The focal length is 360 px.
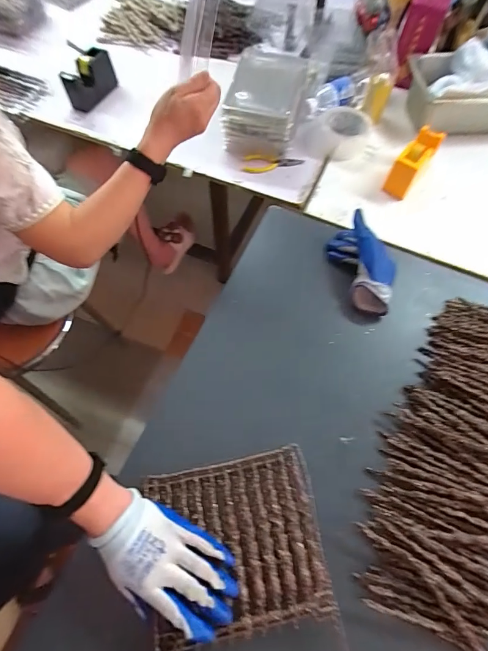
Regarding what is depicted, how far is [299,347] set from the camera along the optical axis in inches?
26.87

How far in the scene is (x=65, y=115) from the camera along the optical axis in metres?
0.846

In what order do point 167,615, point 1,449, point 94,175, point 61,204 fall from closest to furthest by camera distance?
point 1,449 → point 167,615 → point 61,204 → point 94,175

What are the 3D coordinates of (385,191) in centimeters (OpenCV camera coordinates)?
(29.7, -28.1, 75.5)

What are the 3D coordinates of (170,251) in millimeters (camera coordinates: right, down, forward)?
(-270, -275, 1333)

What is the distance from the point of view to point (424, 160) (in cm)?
71.0

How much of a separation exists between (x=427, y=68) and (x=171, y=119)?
2.073 ft

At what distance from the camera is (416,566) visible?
446 millimetres

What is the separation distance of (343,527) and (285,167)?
0.690 m

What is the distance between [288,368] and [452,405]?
28.1 cm

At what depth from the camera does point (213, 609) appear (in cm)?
39.9

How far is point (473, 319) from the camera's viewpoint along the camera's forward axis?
0.602 m

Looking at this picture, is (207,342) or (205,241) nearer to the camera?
(207,342)

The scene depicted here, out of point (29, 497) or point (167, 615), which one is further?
point (167, 615)

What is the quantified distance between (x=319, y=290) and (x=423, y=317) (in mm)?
182

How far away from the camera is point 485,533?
0.458m

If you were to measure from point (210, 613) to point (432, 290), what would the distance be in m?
0.591

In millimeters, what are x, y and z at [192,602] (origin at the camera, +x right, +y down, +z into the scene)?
(-57, 309, 402)

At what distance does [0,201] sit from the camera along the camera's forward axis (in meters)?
0.522

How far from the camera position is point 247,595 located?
423mm

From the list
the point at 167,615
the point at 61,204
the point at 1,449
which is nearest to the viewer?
the point at 1,449

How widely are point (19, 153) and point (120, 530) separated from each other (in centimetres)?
54.6
